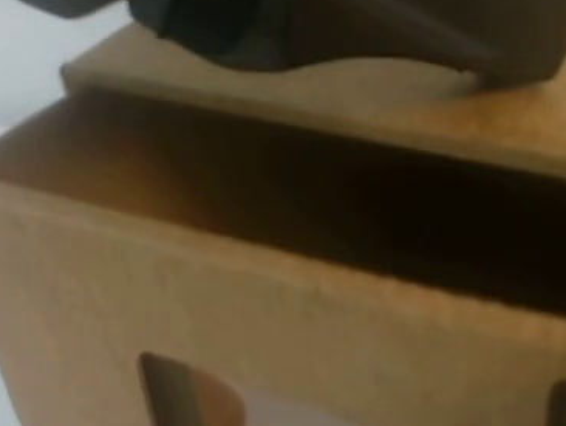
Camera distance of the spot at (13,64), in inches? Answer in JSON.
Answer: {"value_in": 33.9}
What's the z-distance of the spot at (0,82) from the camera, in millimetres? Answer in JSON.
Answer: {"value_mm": 885}
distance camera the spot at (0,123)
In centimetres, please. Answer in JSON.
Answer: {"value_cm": 91.8}
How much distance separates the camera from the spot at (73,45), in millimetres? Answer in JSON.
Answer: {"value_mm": 803}
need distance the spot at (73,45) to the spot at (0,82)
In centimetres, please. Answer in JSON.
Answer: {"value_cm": 12.2}
